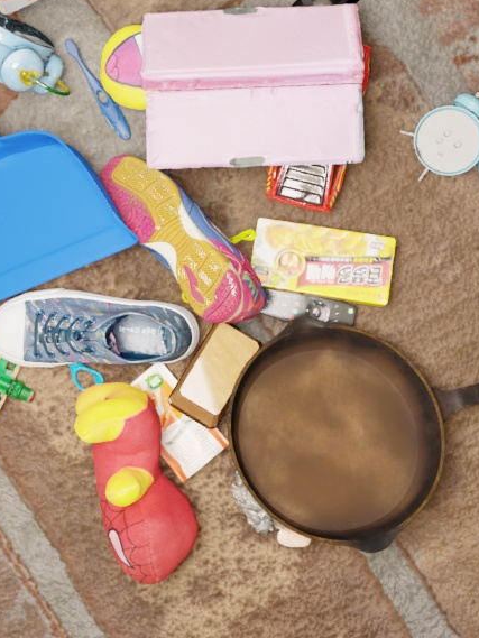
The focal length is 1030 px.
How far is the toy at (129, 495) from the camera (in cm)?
108.6
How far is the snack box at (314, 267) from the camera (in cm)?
112.4
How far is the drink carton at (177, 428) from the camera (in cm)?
114.1
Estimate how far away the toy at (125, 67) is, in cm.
114.1
